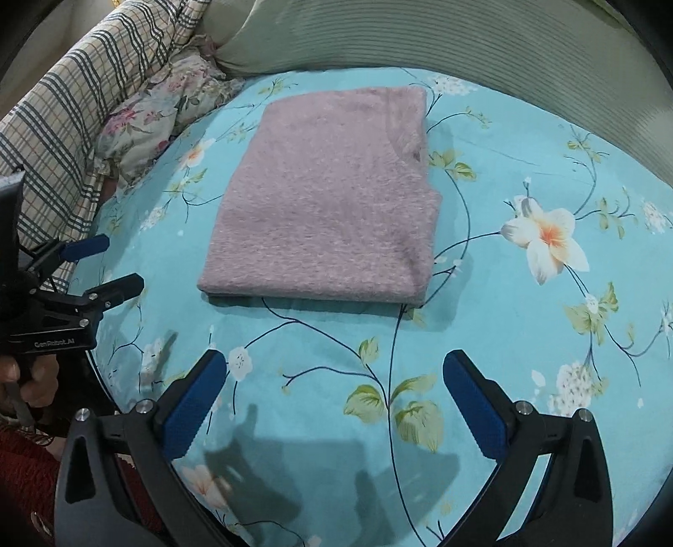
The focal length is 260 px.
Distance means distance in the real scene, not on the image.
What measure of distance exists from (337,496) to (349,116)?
1.299 feet

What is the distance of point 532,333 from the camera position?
168 millimetres

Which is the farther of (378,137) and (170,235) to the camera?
(170,235)

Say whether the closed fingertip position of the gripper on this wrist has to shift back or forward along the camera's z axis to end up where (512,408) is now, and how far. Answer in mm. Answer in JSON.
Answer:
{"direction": "back", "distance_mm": 64}

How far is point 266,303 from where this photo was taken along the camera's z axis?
0.790 feet

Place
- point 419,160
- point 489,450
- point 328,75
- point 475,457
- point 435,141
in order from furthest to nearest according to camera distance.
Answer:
point 328,75
point 435,141
point 419,160
point 475,457
point 489,450

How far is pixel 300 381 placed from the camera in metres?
0.204

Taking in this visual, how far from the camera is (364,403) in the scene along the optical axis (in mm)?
186

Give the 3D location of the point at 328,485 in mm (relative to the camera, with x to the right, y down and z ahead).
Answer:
(-4, 163, 160)

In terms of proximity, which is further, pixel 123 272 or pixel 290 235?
pixel 123 272

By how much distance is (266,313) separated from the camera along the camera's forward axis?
23.6cm

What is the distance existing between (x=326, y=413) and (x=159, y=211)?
0.399 metres

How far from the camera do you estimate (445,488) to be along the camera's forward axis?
13.6 centimetres

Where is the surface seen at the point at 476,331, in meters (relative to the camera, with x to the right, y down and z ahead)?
(0.118, 0.041, 0.188)

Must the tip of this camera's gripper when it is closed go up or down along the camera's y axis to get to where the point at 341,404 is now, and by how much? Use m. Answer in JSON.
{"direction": "down", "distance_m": 0.062}

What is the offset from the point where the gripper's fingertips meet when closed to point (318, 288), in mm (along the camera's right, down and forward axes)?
(-13, -31, 79)

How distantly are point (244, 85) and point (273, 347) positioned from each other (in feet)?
2.025

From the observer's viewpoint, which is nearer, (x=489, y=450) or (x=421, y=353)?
(x=489, y=450)

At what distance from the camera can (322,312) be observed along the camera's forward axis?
8.89 inches

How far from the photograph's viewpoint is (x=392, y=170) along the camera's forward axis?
221 millimetres

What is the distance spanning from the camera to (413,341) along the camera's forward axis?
200mm

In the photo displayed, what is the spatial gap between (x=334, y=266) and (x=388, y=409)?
123mm

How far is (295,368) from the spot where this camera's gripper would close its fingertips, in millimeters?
95

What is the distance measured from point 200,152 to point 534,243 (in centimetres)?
53.6

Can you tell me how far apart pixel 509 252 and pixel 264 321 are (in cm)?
24.6

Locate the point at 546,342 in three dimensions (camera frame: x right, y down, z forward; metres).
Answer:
(0.179, 0.052, 0.159)

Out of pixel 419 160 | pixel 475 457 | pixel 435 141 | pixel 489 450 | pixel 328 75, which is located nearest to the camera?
pixel 489 450
